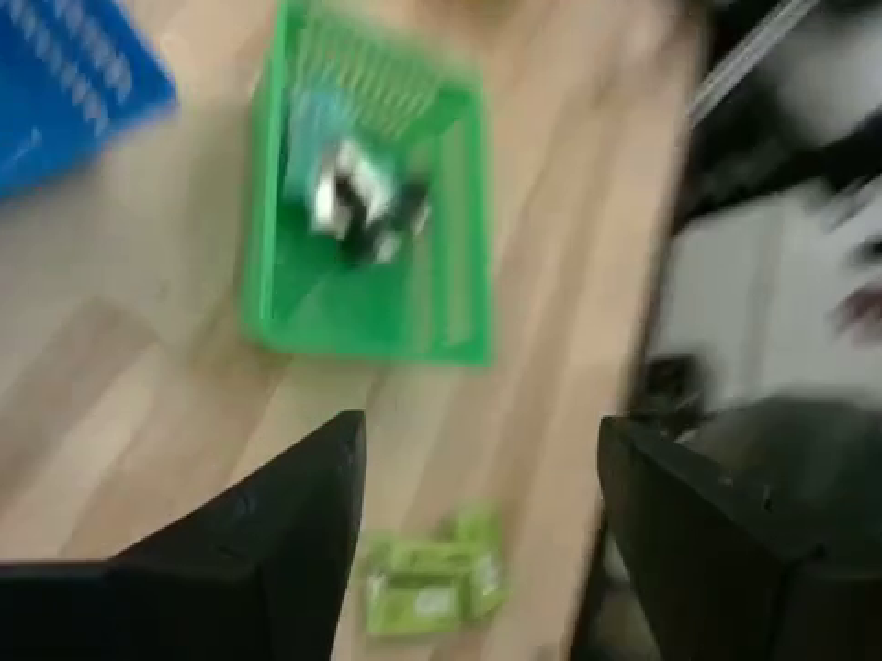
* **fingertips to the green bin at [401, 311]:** 209 millimeters
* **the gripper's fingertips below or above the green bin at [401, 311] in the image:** below
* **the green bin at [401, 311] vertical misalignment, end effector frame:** down by 39 millimeters
